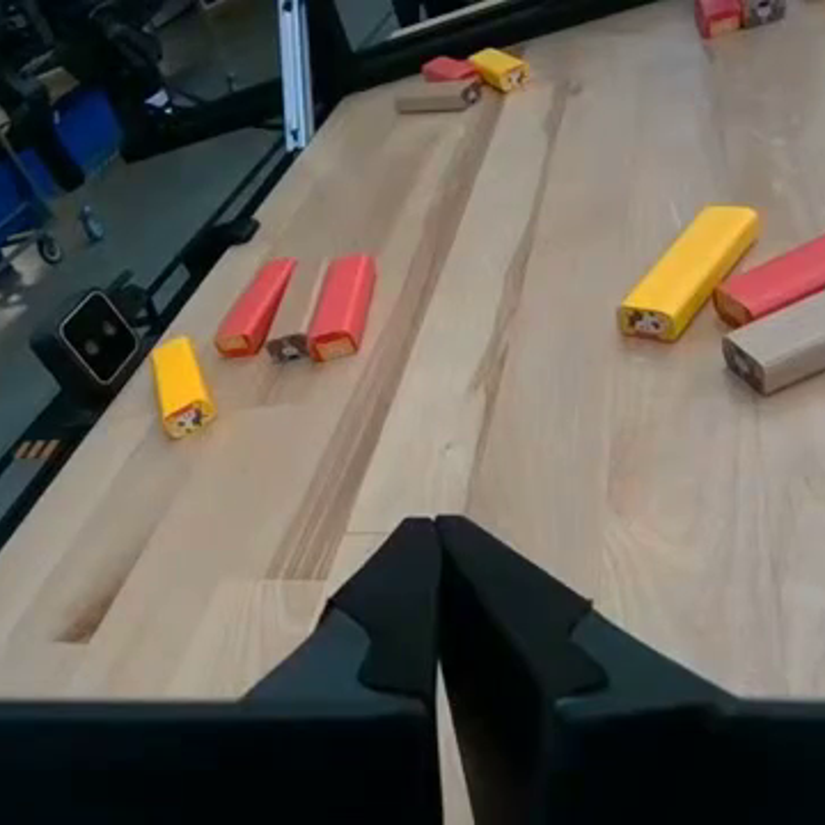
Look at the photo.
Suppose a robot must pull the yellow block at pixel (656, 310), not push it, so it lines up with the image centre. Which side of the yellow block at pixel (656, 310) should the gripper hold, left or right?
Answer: left
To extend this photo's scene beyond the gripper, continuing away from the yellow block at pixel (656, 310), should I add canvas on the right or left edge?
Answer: left
